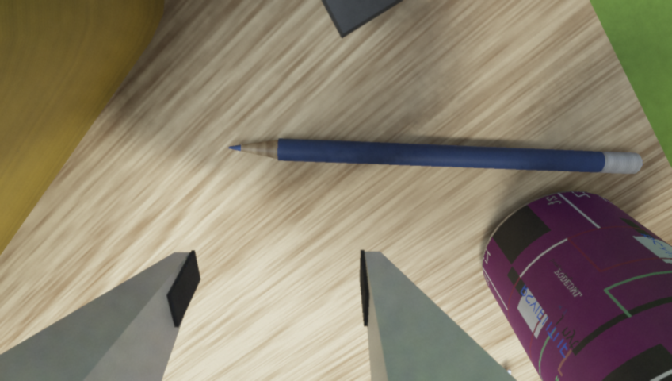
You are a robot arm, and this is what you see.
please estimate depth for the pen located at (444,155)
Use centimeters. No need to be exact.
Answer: Roughly 12 cm
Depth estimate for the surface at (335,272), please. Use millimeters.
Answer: Roughly 151 mm
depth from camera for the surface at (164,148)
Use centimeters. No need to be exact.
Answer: Roughly 13 cm
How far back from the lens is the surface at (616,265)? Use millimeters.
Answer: Roughly 100 mm
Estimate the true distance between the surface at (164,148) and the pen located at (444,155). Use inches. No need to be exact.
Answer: Roughly 4 in
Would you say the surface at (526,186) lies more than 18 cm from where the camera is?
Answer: No
